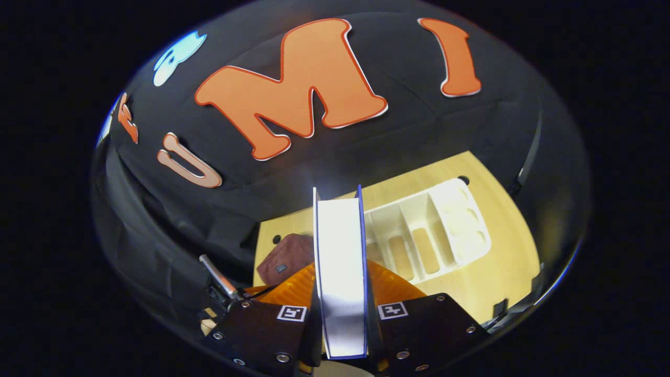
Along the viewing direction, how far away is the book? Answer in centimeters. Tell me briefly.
Maybe 11.1 cm.
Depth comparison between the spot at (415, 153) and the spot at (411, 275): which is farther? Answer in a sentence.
It would be the spot at (415, 153).
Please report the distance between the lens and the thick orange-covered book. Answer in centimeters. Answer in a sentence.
I can't answer that: there isn't a thick orange-covered book in the photo.
